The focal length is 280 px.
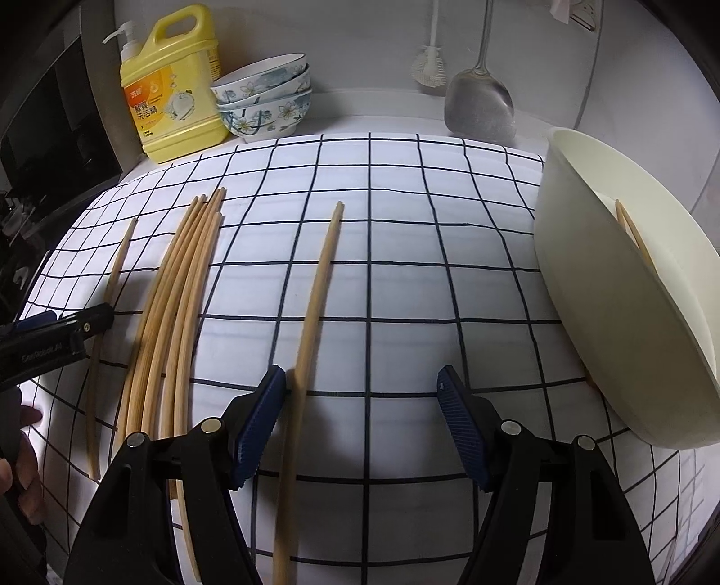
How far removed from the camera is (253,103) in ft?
0.69

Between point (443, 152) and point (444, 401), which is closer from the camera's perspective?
point (444, 401)

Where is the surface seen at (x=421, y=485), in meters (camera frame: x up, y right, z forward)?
(-0.074, 0.025, 0.095)

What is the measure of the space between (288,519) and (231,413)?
5.3 centimetres

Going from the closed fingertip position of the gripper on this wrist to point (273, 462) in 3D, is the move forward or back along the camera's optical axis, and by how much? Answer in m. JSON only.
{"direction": "back", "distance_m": 0.030}

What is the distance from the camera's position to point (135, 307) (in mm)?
143

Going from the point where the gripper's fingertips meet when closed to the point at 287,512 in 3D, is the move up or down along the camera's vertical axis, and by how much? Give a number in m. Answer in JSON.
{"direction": "down", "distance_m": 0.047}

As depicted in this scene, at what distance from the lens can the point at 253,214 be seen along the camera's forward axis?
189mm

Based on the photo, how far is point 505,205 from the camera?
0.653 ft

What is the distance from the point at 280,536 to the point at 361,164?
0.861ft

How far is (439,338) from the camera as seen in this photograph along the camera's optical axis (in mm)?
134

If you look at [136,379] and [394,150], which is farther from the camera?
[394,150]

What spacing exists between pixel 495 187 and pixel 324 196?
0.15 metres

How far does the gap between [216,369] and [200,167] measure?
233mm

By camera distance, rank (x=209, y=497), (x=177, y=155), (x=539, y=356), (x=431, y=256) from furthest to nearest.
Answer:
1. (x=177, y=155)
2. (x=431, y=256)
3. (x=539, y=356)
4. (x=209, y=497)

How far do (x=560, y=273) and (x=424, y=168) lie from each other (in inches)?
5.91

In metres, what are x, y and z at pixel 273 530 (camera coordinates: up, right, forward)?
(-0.092, -0.036, 0.082)

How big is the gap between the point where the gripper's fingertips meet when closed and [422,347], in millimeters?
33

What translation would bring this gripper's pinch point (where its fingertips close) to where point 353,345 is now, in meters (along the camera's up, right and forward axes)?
(0.018, -0.005, 0.003)

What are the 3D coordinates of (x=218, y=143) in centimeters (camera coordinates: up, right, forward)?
(21.9, -19.2, 28.9)

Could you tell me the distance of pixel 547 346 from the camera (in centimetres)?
13.0

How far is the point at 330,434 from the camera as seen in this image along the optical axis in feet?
0.35

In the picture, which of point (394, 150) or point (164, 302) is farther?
point (394, 150)

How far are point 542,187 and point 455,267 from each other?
89mm

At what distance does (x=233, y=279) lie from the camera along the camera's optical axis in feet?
0.51

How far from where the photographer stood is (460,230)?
0.18 m

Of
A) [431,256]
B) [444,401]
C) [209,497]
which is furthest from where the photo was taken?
[431,256]
